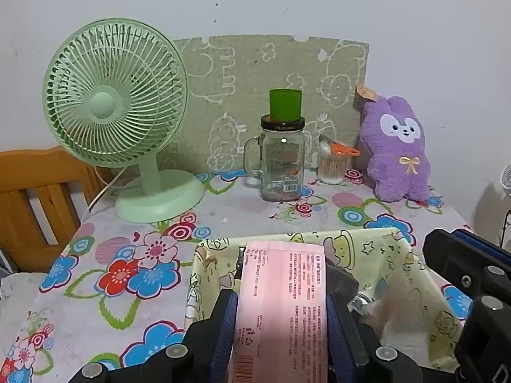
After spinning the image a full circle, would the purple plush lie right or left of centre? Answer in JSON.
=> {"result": "right"}
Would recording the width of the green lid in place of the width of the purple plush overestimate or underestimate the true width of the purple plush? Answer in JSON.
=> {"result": "underestimate"}
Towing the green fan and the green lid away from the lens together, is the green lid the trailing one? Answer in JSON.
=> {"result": "no"}
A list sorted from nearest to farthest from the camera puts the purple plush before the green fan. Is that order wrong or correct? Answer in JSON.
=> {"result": "wrong"}
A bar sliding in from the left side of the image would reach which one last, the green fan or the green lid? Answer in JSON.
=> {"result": "the green lid"}
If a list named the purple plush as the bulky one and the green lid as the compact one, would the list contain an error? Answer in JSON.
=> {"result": "no"}
